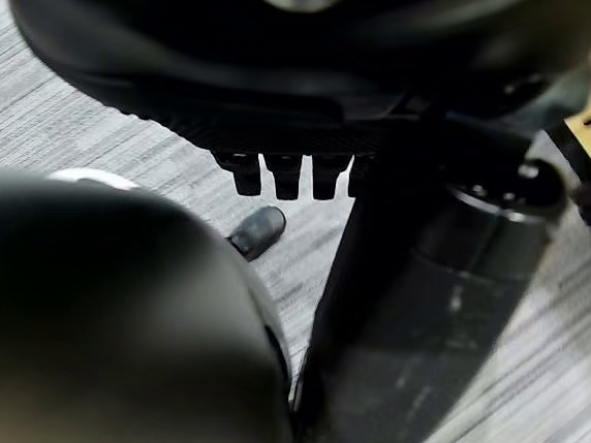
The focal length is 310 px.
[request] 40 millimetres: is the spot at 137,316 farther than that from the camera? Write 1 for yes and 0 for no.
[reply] 1
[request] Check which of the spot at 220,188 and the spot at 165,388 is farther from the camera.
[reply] That's the spot at 220,188.
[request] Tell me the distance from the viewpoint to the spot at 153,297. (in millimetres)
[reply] 90 millimetres.
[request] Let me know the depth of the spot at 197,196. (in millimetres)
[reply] The camera is 609 millimetres from the spot at 197,196.
